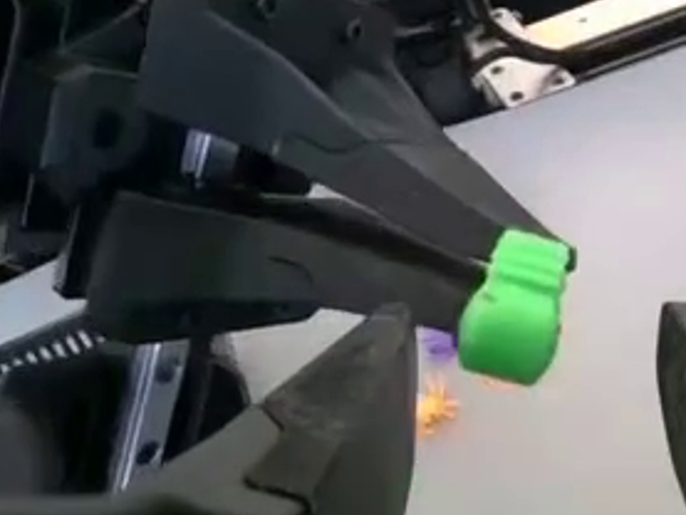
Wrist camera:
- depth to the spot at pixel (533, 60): 21.2 inches.
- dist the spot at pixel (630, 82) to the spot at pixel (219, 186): 15.9 inches.
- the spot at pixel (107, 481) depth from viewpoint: 7.5 inches.
